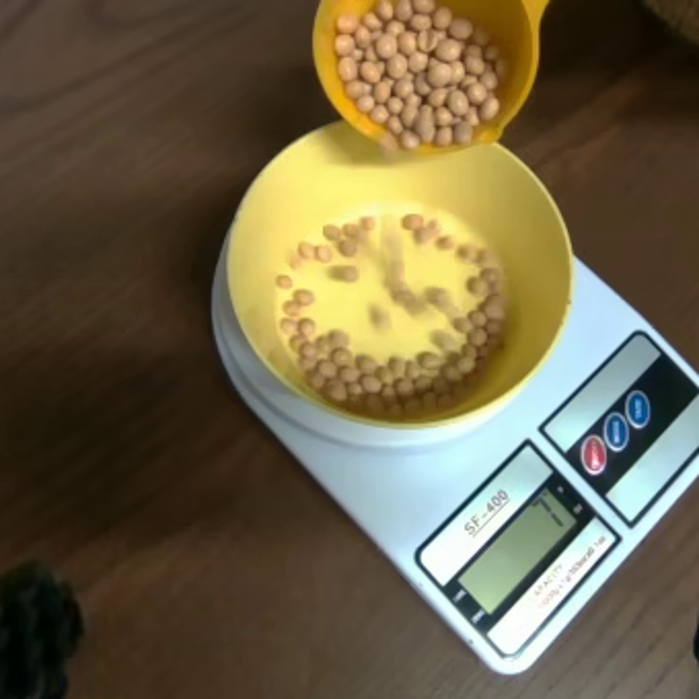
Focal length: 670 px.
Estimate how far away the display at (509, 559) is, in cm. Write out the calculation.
Actual span ~ 5.1 cm
Edge pixels: (474, 597), (562, 505)
Span in pixels = sqrt((562 - 474)**2 + (597 - 505)**2) = 127 px
Distance from the camera = focal length * actual span / span in pixels = 670 * 5.1 / 127 = 26.9 cm
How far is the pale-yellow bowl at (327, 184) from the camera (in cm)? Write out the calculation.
Actual span ~ 12.1 cm
Edge pixels: (229, 255), (569, 304)
Span in pixels = sqrt((569 - 229)**2 + (304 - 255)**2) = 344 px
Distance from the camera = focal length * actual span / span in pixels = 670 * 12.1 / 344 = 23.6 cm
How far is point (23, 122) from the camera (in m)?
0.337
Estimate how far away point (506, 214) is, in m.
0.265
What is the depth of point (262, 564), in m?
0.273
